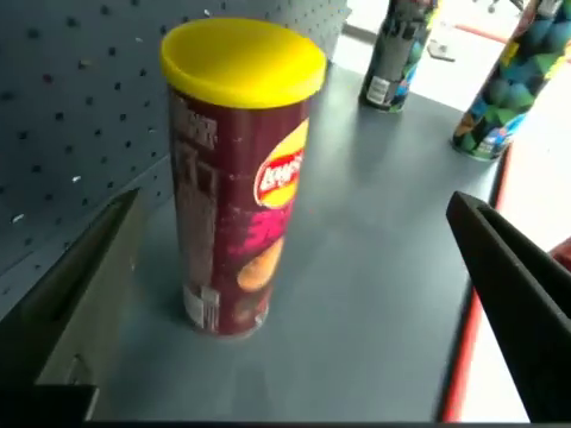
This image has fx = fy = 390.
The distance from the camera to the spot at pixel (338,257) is 369 mm.
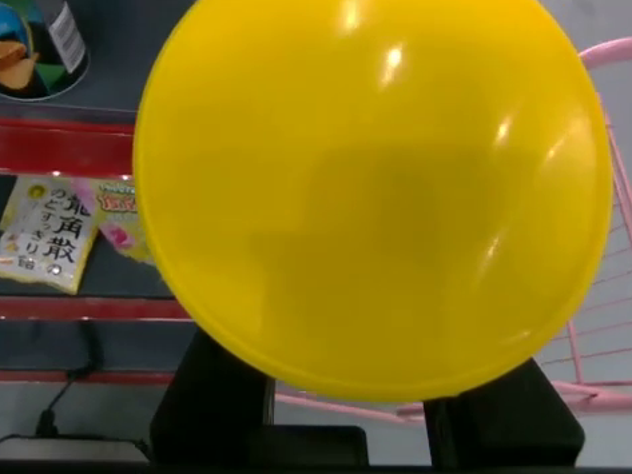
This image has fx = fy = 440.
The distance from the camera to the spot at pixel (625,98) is 1867 mm.
